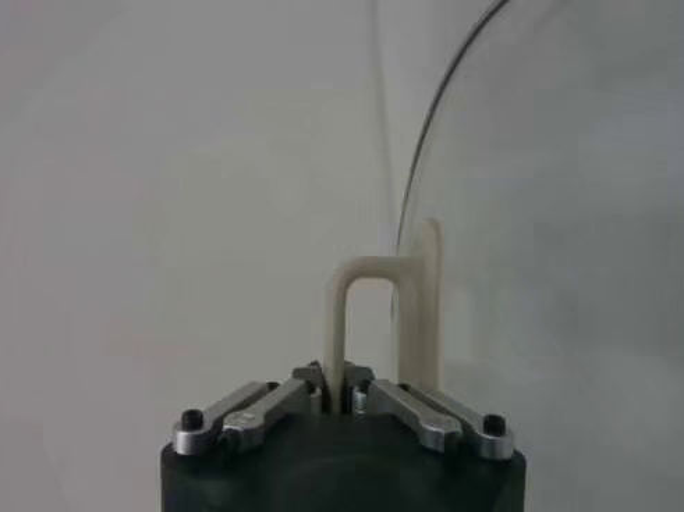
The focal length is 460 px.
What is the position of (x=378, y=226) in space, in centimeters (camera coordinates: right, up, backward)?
(3.9, 3.3, -51.3)

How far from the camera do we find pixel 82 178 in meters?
0.459

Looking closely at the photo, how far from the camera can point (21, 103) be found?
1.457 ft

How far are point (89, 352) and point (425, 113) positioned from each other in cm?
41.6

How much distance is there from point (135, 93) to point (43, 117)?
0.096 metres

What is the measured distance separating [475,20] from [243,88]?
0.260m

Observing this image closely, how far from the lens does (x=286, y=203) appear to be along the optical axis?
0.496m

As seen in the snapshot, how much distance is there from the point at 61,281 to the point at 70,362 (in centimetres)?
8.7

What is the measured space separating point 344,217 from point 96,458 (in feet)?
1.245

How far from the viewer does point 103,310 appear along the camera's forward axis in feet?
1.549

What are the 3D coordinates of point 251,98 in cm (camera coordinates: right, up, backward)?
(-9.7, 16.8, -48.2)

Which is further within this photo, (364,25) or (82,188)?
(364,25)

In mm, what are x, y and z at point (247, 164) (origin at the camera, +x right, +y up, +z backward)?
(-102, 98, -486)

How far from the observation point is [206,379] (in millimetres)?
495

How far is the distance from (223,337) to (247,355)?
33 mm

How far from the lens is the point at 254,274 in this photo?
1.625 feet

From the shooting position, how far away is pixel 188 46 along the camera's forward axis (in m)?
0.467

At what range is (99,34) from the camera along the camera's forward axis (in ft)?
1.482

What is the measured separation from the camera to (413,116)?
0.427 m
